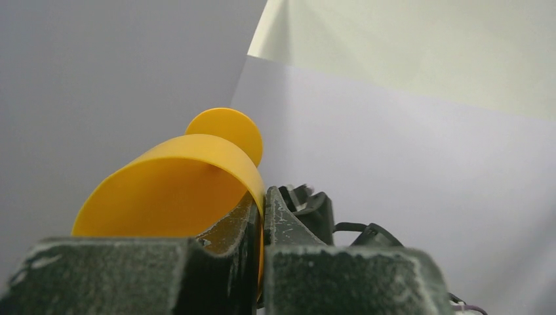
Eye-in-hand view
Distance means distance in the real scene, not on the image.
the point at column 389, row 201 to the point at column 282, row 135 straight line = 37.5 centimetres.
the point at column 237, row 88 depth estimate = 99.6 centimetres.
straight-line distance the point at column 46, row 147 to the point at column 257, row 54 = 71.6 centimetres.
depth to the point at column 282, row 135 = 90.8 centimetres.
